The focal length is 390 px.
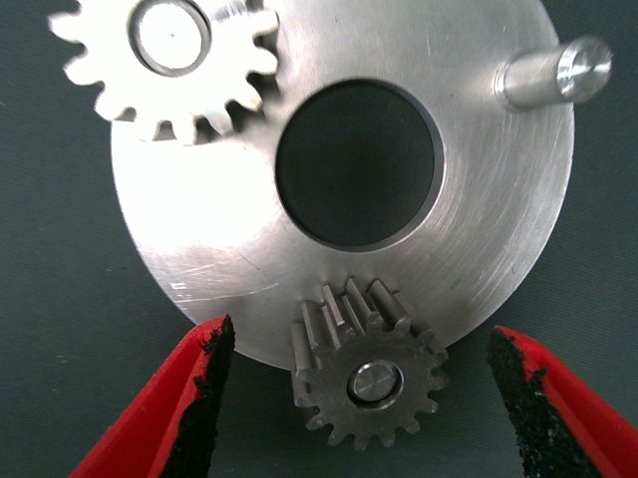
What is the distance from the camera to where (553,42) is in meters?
0.114

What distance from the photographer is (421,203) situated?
4.95 inches

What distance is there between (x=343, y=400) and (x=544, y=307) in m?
0.090

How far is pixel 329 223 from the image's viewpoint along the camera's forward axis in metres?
0.122

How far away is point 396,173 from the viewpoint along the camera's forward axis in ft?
0.401

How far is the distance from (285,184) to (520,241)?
0.080m

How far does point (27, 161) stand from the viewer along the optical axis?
10.4 cm

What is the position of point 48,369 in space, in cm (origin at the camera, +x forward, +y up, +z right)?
(12.0, -4.0, -8.7)

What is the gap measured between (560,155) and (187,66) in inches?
4.42

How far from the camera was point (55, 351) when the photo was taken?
118mm

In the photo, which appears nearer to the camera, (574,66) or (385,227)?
(574,66)

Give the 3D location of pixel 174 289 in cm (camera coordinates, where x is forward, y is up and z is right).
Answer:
(11.5, -1.4, -4.5)

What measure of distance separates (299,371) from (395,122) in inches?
3.04

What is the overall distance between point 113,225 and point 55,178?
0.019m

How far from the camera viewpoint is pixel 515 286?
0.132 metres

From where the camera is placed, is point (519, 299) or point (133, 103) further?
point (519, 299)

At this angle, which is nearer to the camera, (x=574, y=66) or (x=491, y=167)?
(x=574, y=66)

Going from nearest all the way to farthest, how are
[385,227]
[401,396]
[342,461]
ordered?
1. [401,396]
2. [385,227]
3. [342,461]

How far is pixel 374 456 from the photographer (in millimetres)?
149

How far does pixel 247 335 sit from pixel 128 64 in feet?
0.264

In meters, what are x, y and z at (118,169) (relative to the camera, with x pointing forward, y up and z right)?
(0.104, 0.020, -0.056)

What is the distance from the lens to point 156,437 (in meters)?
0.063

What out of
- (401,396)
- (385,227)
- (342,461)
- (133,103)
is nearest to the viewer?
(133,103)
